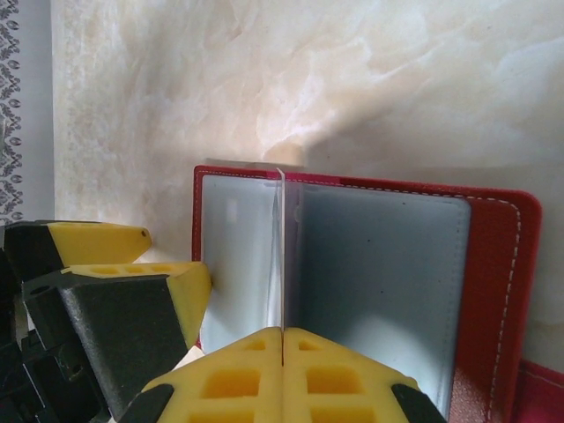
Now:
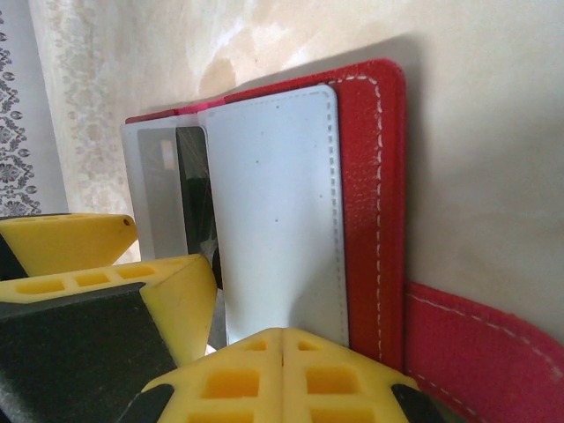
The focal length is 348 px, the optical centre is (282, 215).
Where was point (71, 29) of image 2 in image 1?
[111, 49]
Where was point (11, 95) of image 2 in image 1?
[12, 83]
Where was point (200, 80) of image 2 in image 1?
[267, 150]
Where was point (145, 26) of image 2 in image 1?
[213, 86]
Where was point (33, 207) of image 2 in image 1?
[14, 197]
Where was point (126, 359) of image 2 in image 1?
moved
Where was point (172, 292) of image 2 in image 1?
moved
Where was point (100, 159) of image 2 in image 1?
[118, 173]
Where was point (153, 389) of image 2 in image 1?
on the gripper
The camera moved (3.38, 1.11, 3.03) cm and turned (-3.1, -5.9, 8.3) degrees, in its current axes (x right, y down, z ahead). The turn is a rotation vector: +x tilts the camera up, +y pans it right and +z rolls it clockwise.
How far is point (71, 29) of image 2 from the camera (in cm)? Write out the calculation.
In image 1: (111, 49)
Lens distortion: small
Corrected for the turn = (111, 49) rotated by (3.1, 5.9, -8.3) degrees = (127, 58)
Parallax in x = 127 - 71 = 56 px
Pixels from centre = 127 - 282 = -155 px
Depth = (focal length * move right - pixels from centre * move ahead) / parallax = (348 * 3.38 - (-155) * 3.03) / 56 = (1176.24 - (-469.65)) / 56 = 1645.89 / 56 = 29.4 cm
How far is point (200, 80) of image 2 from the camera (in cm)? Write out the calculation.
In image 1: (267, 150)
Lens distortion: small
Corrected for the turn = (267, 150) rotated by (3.1, 5.9, -8.3) degrees = (292, 131)
Parallax in x = 292 - 200 = 92 px
Pixels from centre = 292 - 282 = 10 px
Depth = (focal length * move right - pixels from centre * move ahead) / parallax = (348 * 3.38 - 10 * 3.03) / 92 = (1176.24 - 30.3) / 92 = 1145.94 / 92 = 12.5 cm
